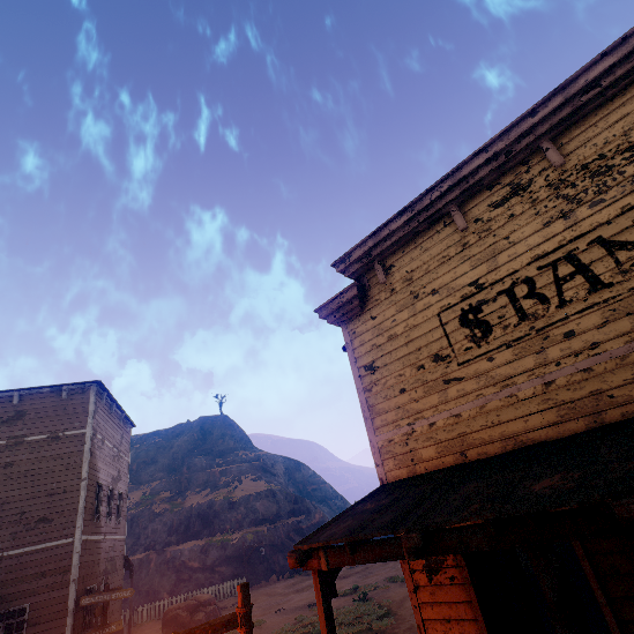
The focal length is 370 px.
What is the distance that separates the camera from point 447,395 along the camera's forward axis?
6329 mm

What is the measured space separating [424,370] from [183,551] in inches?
1263

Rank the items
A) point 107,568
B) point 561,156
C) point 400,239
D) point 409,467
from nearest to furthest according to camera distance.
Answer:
1. point 561,156
2. point 409,467
3. point 400,239
4. point 107,568

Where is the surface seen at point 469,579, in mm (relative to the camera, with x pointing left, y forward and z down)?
(-2225, 5483, 3798)

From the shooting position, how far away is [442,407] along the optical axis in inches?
250

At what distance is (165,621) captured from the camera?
19.9 meters

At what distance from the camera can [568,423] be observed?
5.00m

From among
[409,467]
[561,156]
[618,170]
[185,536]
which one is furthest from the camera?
[185,536]

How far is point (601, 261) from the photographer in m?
5.02

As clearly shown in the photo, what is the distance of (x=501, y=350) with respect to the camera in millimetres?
5788

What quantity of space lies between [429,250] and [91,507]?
17.3m

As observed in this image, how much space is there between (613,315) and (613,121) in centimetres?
288

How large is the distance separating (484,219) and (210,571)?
107ft

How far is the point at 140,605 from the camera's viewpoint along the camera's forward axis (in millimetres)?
24997

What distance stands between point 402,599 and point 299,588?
10.7 metres

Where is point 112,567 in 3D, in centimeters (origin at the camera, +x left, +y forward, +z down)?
(984, 1869, 1206)

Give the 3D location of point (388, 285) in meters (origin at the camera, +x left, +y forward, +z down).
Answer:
(-1.51, 7.67, -0.67)

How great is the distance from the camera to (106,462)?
18557mm

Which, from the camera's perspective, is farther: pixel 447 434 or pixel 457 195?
pixel 457 195

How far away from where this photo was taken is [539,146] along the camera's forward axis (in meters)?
5.80

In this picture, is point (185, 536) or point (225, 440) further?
point (225, 440)

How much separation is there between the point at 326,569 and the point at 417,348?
3772 millimetres

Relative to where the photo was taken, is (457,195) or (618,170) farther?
(457,195)
